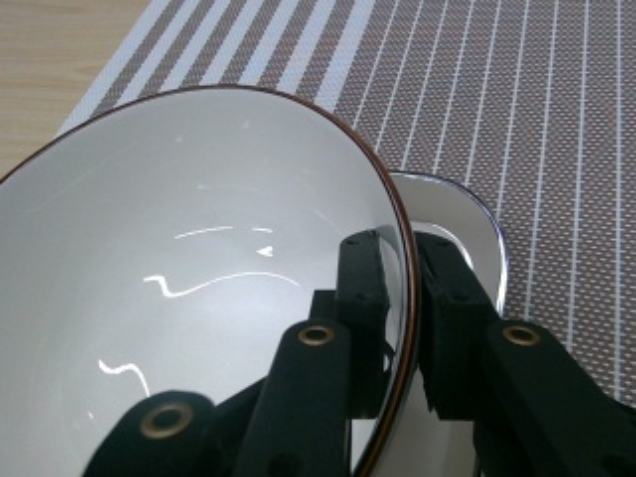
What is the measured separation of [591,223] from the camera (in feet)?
0.450

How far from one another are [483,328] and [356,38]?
0.186 meters

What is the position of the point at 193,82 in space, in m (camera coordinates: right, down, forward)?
(-0.064, -0.082, 0.232)

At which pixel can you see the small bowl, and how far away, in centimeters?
(163,289), 16.7 centimeters

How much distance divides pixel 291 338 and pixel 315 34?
198mm

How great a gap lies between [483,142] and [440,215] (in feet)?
0.167

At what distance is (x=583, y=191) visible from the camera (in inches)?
5.64

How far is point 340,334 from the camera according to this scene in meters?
0.069

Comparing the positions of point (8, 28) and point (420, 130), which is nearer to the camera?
point (420, 130)

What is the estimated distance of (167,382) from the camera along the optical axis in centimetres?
15.3

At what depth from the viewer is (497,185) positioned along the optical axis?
0.504 feet

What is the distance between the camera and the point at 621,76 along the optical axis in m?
0.162

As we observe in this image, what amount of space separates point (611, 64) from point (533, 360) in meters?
0.165

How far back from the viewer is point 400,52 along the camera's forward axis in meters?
0.202

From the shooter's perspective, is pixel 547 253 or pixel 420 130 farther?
pixel 420 130

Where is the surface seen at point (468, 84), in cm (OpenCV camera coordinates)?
(6.5, -6.7, 18.1)

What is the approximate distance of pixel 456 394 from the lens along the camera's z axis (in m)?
0.073

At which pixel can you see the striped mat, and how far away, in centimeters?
[615, 150], 14.7 centimeters

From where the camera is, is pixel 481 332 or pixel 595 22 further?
pixel 595 22
